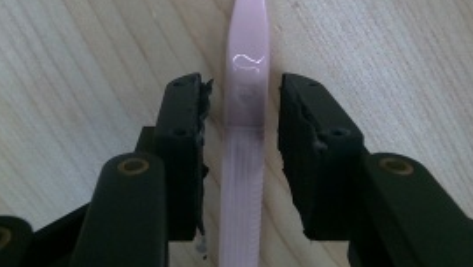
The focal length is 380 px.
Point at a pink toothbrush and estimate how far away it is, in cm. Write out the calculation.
Location: (244, 139)
Endpoints: (225, 85), (267, 87)
Size in pixels = √((267 - 225)² + (87 - 85)²) = 42 px
Physical size ≈ 1.2 cm
Depth = focal length · physical size / size in pixels = 380 · 1.2 / 42 = 10.9 cm
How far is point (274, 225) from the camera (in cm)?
12.3
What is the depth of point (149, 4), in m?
0.114
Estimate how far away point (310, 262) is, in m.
0.124
